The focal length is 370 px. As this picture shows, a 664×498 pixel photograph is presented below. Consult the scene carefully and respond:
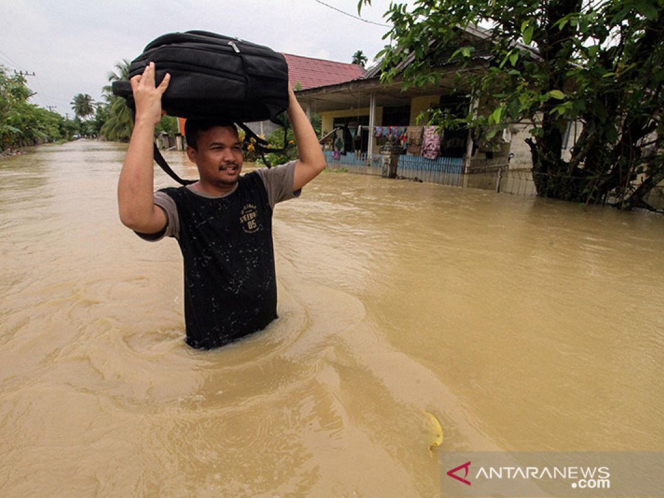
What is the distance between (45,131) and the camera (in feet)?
144

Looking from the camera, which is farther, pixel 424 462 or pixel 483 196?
pixel 483 196

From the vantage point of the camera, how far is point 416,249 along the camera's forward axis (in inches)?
168

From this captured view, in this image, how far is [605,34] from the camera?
491cm

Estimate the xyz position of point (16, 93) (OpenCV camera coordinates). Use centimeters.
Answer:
(-2540, -1249, 2977)

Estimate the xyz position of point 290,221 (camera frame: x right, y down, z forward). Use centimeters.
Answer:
(-63, -41, 567)

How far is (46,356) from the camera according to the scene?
2.05 metres

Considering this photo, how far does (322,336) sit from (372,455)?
0.96 meters

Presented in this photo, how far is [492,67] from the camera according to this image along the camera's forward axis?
552cm

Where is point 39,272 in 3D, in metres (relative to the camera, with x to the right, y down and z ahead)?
(-2.69, 0.21, 3.40)

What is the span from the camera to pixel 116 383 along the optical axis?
5.88ft

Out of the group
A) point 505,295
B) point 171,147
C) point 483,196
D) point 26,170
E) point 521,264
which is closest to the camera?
point 505,295

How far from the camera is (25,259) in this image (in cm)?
376

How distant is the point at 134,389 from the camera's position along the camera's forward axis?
5.75 feet

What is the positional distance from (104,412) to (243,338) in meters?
0.73

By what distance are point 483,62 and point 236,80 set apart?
28.1ft

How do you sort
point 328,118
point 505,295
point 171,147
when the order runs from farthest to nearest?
point 171,147 → point 328,118 → point 505,295

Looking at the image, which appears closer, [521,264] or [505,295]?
[505,295]

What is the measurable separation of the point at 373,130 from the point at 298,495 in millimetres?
12756

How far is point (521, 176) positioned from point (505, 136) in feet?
7.47

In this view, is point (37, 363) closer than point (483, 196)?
Yes

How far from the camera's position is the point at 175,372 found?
1869 mm

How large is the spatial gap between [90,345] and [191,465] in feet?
4.20
